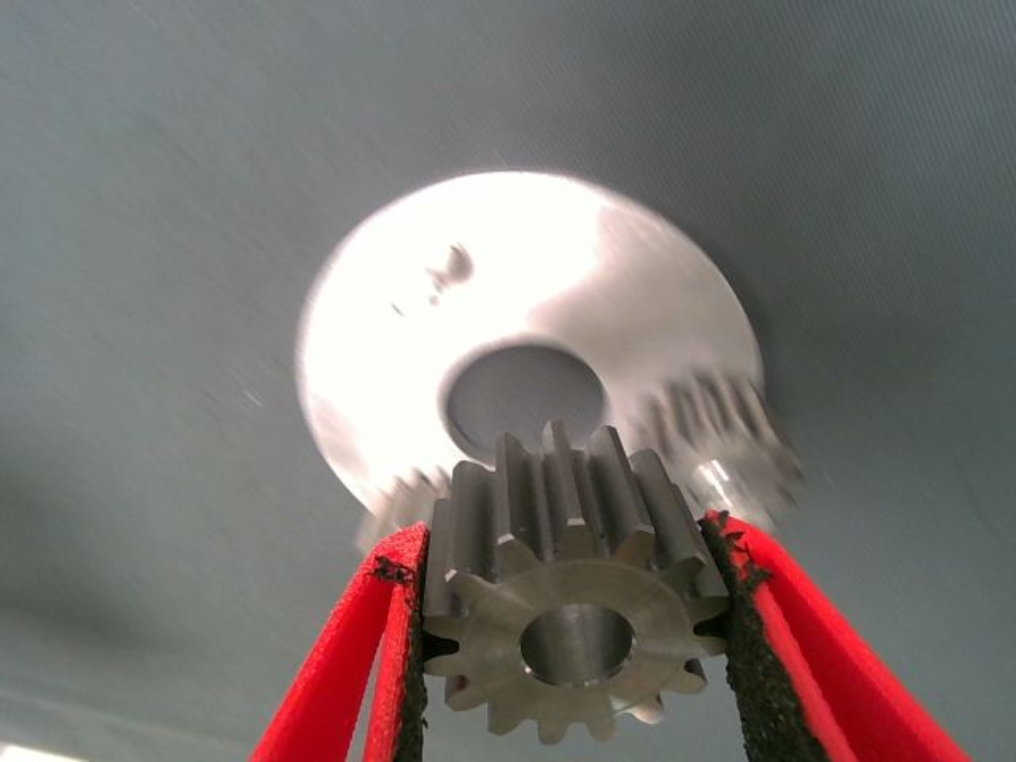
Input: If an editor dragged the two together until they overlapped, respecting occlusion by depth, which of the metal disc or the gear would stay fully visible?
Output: the gear
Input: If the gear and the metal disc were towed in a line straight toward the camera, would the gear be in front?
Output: yes
